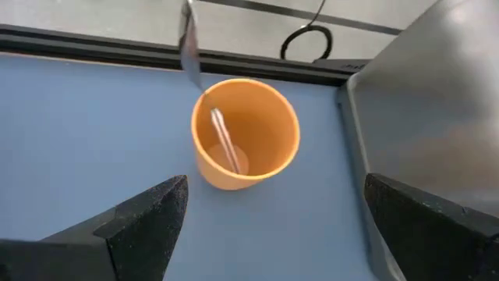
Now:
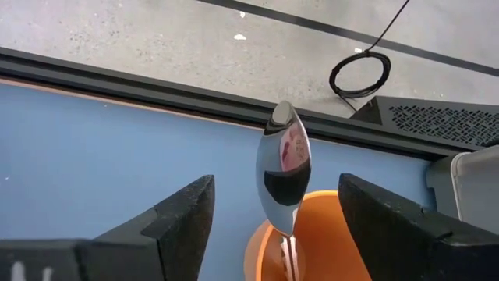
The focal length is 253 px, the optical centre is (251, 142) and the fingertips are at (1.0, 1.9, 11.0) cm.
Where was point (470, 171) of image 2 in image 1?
[359, 83]
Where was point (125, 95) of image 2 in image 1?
[84, 52]
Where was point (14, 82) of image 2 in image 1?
out of view
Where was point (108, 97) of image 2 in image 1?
[68, 56]
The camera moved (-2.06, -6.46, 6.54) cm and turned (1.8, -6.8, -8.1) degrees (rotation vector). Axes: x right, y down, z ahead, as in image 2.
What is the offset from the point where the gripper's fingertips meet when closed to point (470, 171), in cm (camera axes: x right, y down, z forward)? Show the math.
Match in image 1: (359, 83)
Lens distortion: small
With the camera's turn undone = (359, 83) rotated by (-1.8, 6.8, 8.1) degrees = (403, 107)
Parallax in x = 403 − 470 = -67 px
Pixels from centre = 403 − 251 = 152 px
Depth = (focal length × move right − pixels from centre × move ahead) ÷ parallax = (253 × (-2.06) − 152 × 6.54) ÷ (-67) = (-521.18 − 994.08) ÷ (-67) = -1515.26 ÷ (-67) = 22.6 cm
Right of the camera ≈ 19.8 cm
Down from the camera ≈ 2.7 cm
From the fingertips = (right, down, depth) − fingertips = (19.8, 2.7, 22.6) − (1.0, 1.9, 11.0) = (18.8, 0.8, 11.6) cm
If I closed now, would that point be between the fingertips? no
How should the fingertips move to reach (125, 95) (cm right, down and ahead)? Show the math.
Match in image 1: (84, 52)
Lens distortion: small
With the camera's turn undone = (84, 52) rotated by (-1.8, 6.8, 8.1) degrees = (138, 47)
Parallax in y = 47 − 95 = -48 px
Pixels from centre = 47 − 142 = -95 px
Depth = (focal length × move down − pixels from centre × move ahead) ÷ parallax = (253 × (-6.46) − (-95) × 6.54) ÷ (-48) = (-1634.38 − (-621.3)) ÷ (-48) = -1013.08 ÷ (-48) = 21.1 cm
Right of the camera = (x − centre x) × depth ÷ focal length = (125 − 251) × 21.1 ÷ 253 = -10.5 cm
Down from the camera = (y − centre y) × depth ÷ focal length = (95 − 142) × 21.1 ÷ 253 = -3.9 cm
From the fingertips = (right, down, depth) − fingertips = (-10.5, -3.9, 21.1) − (1.0, 1.9, 11.0) = (-11.5, -5.8, 10.1) cm
If I closed now, would that point be between the fingertips? no
